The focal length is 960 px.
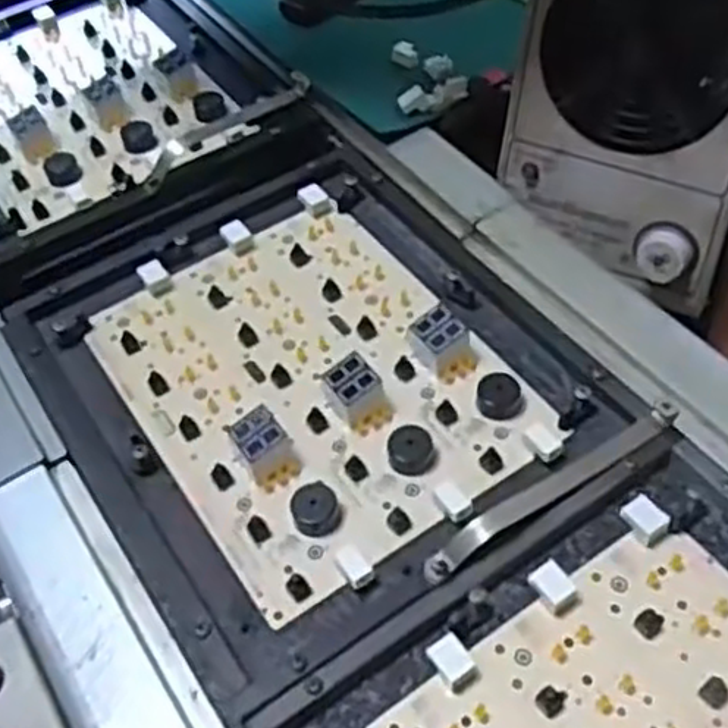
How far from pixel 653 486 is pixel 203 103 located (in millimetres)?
392

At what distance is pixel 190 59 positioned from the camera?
67.4 cm

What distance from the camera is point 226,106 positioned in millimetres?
636

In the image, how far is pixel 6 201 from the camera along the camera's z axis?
592 millimetres

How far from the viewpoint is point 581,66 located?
54.2 centimetres

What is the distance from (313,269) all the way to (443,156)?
0.117 metres

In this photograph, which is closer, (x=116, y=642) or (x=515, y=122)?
(x=116, y=642)

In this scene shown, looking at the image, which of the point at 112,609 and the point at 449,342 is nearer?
the point at 112,609

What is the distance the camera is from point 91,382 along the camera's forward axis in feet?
1.634

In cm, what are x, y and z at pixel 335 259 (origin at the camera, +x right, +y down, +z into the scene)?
(-1.6, -6.0, 54.3)

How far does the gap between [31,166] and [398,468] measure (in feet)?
1.083

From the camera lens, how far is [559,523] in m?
0.420

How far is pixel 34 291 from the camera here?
1.782 feet

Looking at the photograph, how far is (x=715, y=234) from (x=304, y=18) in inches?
13.04

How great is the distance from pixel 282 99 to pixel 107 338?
0.707ft

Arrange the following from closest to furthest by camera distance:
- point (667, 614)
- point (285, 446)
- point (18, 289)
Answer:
point (667, 614) → point (285, 446) → point (18, 289)

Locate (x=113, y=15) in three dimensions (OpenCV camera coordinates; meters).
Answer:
(-0.193, -0.269, 0.726)

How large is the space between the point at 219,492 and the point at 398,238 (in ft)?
0.611

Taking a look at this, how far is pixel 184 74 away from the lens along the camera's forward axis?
2.169 ft

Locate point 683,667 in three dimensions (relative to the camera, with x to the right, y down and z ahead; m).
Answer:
(0.127, 0.120, 0.385)

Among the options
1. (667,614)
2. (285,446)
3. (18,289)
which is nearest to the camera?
(667,614)

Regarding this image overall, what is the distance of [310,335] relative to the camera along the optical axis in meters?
0.511
